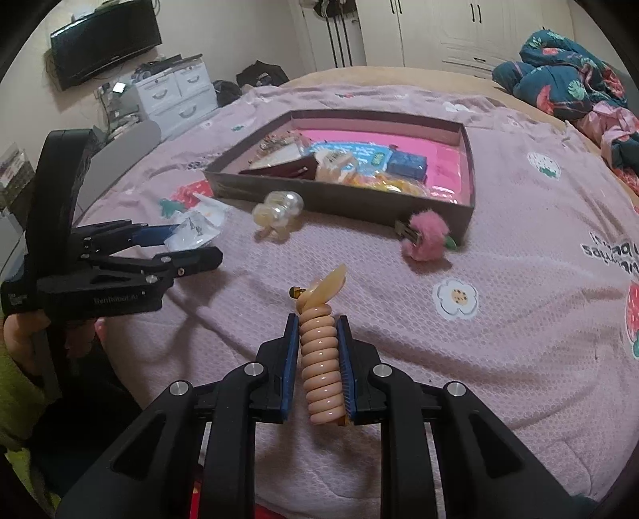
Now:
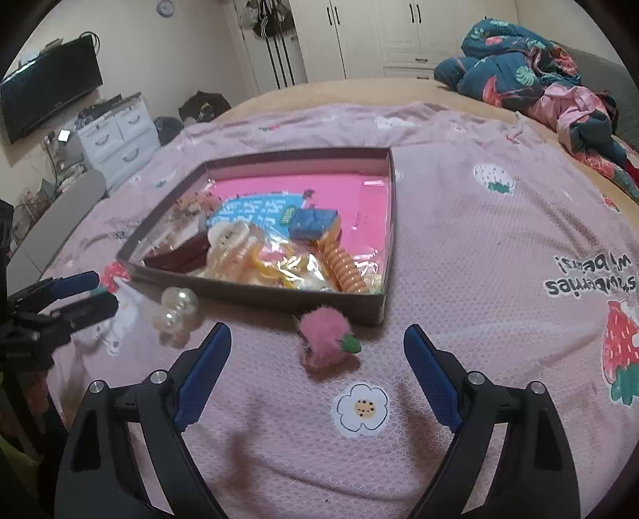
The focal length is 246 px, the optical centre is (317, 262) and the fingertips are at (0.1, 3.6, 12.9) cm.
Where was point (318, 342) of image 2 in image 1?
[429, 231]
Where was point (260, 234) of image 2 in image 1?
[356, 166]
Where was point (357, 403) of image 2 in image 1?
[453, 292]
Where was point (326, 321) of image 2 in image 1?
[434, 219]
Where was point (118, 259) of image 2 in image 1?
[206, 174]
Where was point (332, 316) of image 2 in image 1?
[436, 217]
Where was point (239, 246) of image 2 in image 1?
[346, 166]
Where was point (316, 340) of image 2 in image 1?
[427, 230]
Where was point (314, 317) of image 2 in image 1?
[423, 216]
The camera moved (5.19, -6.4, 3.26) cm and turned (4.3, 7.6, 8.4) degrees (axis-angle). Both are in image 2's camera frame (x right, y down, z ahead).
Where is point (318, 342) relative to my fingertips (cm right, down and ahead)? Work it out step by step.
Same point in image 1: (429, 231)
Lens distortion: small
Without the rotation = (429, 231) rotated by (-4.3, -7.6, -8.4) degrees = (387, 238)
Parallax in y = 238 - 342 = -104 px
Pixels from centre = 238 - 262 = -24 px
Depth = (focal length · move down - pixels from centre · move ahead) / parallax = (246 · (-6.4) - (-24) · 3.26) / (-104) = (-1574.4 - (-78.24)) / (-104) = -1496.16 / (-104) = 14.4 cm
Right of the camera ≈ 0.1 cm
Down from the camera ≈ 4.9 cm
Offset = (right, down, depth) - fingertips = (0.1, 4.9, 14.4) - (0.1, 3.6, 12.9) = (0.0, 1.3, 1.5) cm
Between the fingers? maybe
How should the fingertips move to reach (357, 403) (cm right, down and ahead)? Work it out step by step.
Same point in image 1: (453, 292)
Lens distortion: too large to triangulate
Depth ≈ 12.7 cm
Right of the camera ≈ 2.4 cm
Down from the camera ≈ 8.4 cm
Offset = (right, down, depth) - fingertips = (2.4, 8.4, 12.7) - (0.1, 3.6, 12.9) = (2.3, 4.8, -0.2) cm
Between the fingers? no
